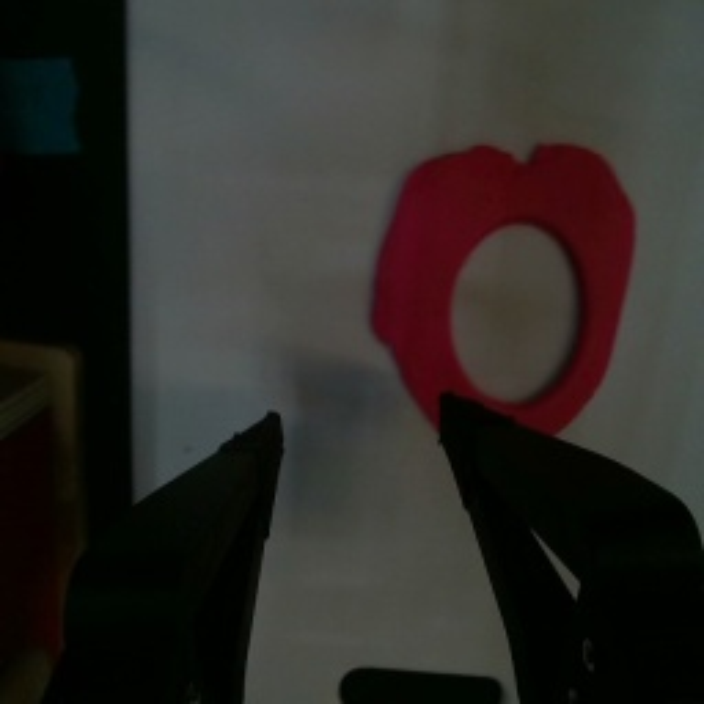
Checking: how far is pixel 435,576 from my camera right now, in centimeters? 21.4 cm, roughly.
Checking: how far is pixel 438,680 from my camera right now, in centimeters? 22.4 cm, roughly.
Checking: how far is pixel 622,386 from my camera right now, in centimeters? 20.4 cm, roughly.
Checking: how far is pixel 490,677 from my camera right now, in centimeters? 22.6 cm, roughly.
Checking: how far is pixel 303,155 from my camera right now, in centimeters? 17.8 cm, roughly.
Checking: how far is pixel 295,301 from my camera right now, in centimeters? 18.7 cm, roughly.
